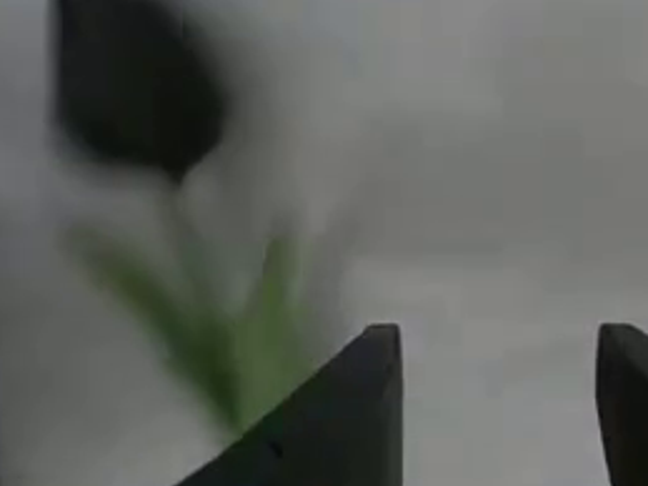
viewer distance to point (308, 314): 0.202 metres
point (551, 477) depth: 0.195 metres
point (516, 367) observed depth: 0.192 metres
